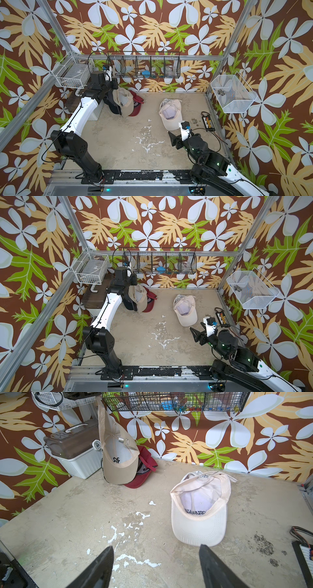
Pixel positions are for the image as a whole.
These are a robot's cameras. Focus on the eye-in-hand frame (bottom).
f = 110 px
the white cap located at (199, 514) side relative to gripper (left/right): right
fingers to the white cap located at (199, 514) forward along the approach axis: 10.1 inches
